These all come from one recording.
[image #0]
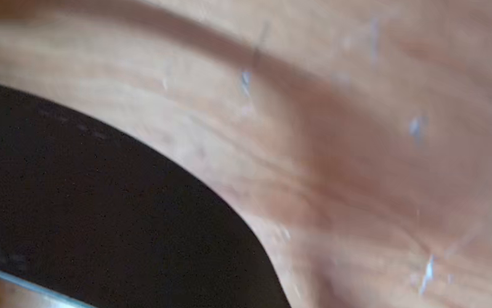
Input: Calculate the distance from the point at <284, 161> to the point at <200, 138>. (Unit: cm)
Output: 2.6 cm
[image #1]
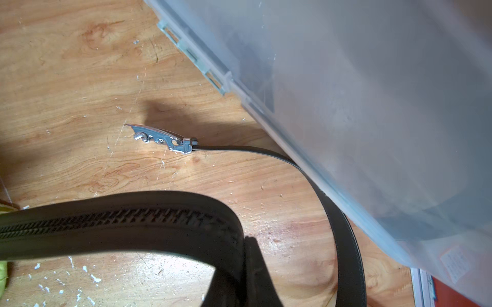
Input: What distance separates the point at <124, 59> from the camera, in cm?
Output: 23.3 cm
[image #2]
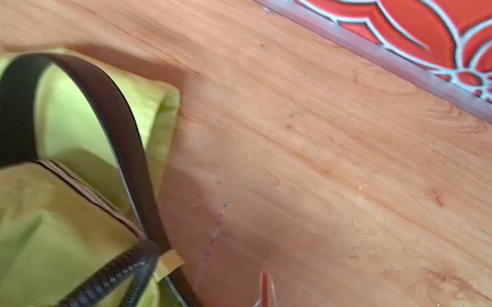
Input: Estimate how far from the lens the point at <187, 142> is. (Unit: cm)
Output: 36.6 cm
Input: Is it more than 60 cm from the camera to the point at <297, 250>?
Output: no
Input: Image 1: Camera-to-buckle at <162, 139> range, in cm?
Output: 21.7 cm
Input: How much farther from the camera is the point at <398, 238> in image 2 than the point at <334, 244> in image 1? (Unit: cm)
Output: 10.4 cm
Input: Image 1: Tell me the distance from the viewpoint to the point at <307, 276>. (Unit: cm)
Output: 24.3 cm
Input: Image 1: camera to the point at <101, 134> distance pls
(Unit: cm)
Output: 24.1 cm
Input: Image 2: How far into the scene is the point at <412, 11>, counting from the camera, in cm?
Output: 34.8 cm
